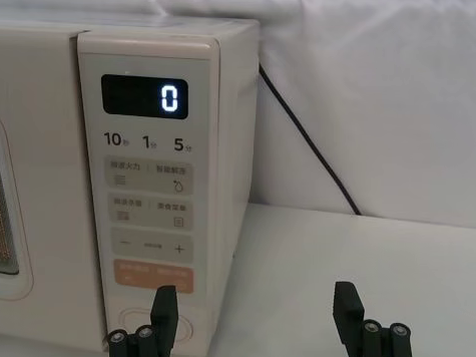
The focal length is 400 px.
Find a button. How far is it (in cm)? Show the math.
Pixel: (151, 245)
Edge pixels: (112, 240), (193, 249)
Size in pixels = √((193 - 112)² + (249 - 240)²) = 81 px
Physical size ≈ 5.7 cm
Depth = focal length × physical size / size in pixels = 400 × 5.7 / 81 = 28.1 cm
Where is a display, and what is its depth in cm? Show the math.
Pixel: (127, 94)
Edge pixels: (102, 93), (186, 99)
Size in pixels = √((186 - 102)² + (99 - 93)²) = 84 px
Physical size ≈ 5.1 cm
Depth = focal length × physical size / size in pixels = 400 × 5.1 / 84 = 24.3 cm
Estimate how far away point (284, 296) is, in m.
0.402
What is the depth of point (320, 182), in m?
0.558
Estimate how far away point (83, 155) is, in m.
0.254
